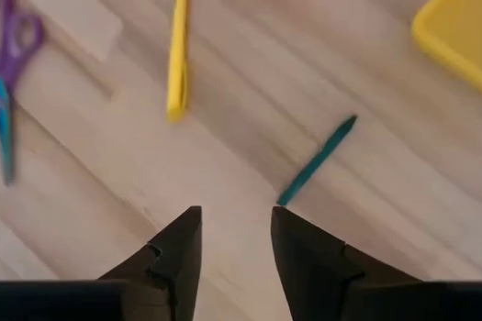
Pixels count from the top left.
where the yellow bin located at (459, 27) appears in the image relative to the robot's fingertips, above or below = Above.
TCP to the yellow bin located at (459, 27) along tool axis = 11.0cm.
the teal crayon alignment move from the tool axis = Right 8.6cm; up 0.2cm.
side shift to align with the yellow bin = Right 14.6cm.
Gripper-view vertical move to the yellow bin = Up.
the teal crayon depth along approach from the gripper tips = 12.0cm.
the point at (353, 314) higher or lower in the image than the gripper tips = Lower.
